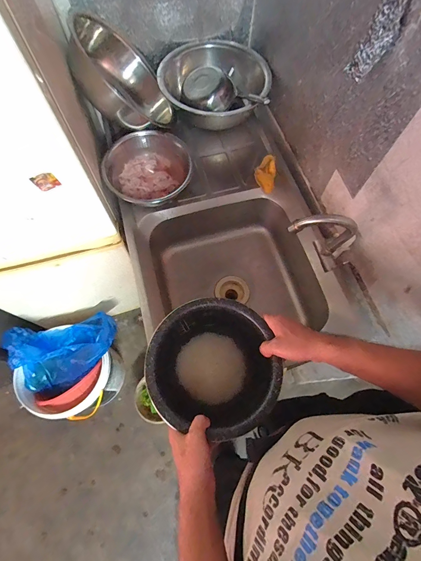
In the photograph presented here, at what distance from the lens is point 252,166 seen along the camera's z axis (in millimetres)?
874

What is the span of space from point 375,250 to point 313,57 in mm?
499

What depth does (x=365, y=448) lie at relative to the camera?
25.8 centimetres

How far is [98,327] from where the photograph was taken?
1106 millimetres

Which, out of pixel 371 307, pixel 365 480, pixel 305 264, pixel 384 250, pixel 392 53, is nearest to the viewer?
pixel 365 480

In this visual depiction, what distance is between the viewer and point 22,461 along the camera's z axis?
122.9cm

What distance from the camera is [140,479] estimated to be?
48.64 inches

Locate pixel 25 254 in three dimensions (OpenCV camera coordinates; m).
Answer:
(-0.502, -0.072, 0.767)

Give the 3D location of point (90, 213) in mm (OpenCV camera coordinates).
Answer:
(-301, -168, 709)

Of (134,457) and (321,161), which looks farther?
(134,457)

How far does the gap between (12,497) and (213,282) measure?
1.278m

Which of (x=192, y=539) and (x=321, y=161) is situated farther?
(x=321, y=161)

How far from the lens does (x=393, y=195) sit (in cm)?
54.3

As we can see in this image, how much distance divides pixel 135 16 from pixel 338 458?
45.82 inches

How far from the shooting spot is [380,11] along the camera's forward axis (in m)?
0.449

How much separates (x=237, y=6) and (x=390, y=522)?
125.5 cm

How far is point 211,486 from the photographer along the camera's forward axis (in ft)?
1.290

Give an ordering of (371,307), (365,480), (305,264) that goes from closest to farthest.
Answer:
(365,480) < (371,307) < (305,264)

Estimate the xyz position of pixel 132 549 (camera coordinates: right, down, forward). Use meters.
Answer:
(-0.306, 1.060, 1.108)

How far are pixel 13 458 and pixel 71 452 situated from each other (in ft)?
0.831

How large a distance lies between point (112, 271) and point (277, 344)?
88.0 cm

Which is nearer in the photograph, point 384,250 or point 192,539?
point 192,539

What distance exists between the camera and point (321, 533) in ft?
0.766
